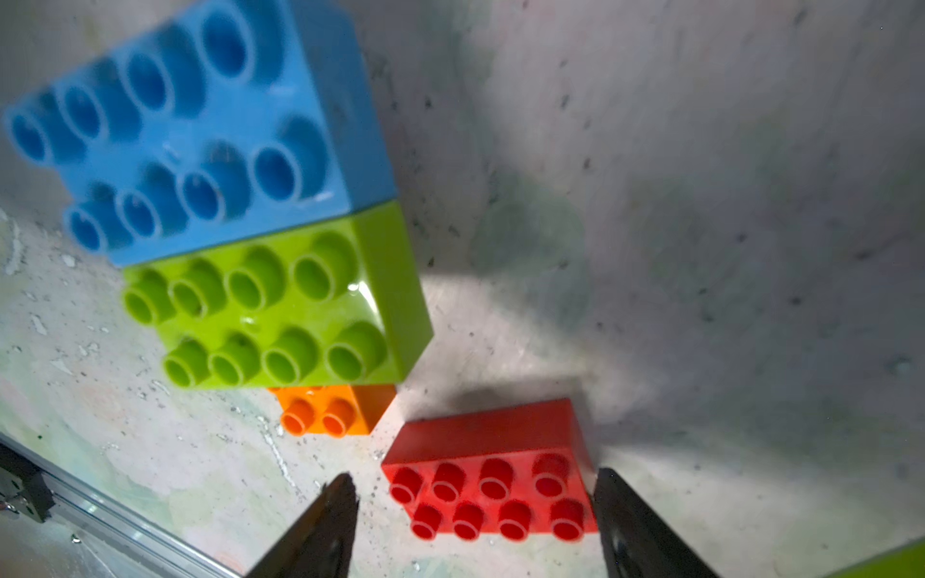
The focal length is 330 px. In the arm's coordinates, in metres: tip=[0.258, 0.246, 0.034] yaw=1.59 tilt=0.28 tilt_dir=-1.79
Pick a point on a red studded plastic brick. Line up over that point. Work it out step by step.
Red studded plastic brick: at (490, 480)
Where the gripper would land: (469, 482)
Gap right in the picture ≈ 0.006 m
Gap up in the picture ≈ 0.004 m
Picture right, in the arm's axes = (cos(yaw), sin(yaw)) = (cos(1.59), sin(1.59)) = (-0.019, 1.000)
Picture up, in the arm's axes = (-sin(yaw), cos(yaw)) = (-1.000, -0.019)
Move = gap right · picture right + gap up · picture up = 0.006 · (-0.019, 1.000) + 0.004 · (-1.000, -0.019) = (-0.004, 0.006) m
New position = tip + move = (0.258, 0.246) + (-0.004, 0.006) = (0.254, 0.252) m
Distance to move = √((-0.004)² + 0.006²) = 0.007 m
Lined up before moving (within 0.02 m)? 0.007 < 0.02, so yes
